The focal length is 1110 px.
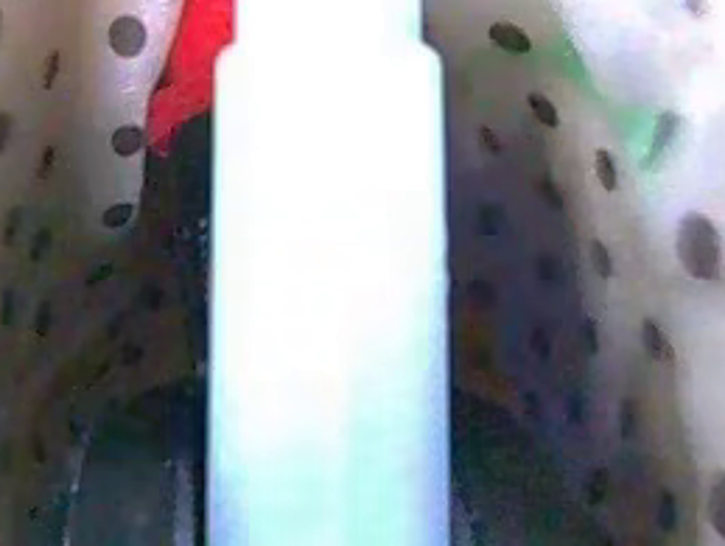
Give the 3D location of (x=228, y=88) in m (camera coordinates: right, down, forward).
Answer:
(-0.009, -0.012, 0.074)

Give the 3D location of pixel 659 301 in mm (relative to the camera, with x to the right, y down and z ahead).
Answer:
(18, 2, 71)

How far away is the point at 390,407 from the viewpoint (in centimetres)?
7.0

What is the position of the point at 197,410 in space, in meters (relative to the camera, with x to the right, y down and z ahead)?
(-0.012, 0.010, 0.077)

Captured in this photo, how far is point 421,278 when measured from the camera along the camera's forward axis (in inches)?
2.86

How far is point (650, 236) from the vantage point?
71mm

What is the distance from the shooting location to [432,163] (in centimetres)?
7.5

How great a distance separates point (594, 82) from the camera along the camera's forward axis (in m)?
0.072

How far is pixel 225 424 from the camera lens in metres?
0.069

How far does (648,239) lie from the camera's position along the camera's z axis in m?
0.071

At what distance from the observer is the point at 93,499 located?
6.8 centimetres

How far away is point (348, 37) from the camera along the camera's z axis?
0.074 meters
